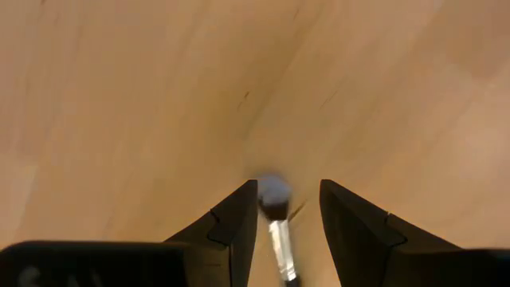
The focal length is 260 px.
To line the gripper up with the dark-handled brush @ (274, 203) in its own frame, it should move 0.1 cm to the right and 3.5 cm down.
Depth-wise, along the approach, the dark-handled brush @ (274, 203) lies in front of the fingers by 4.5 cm.
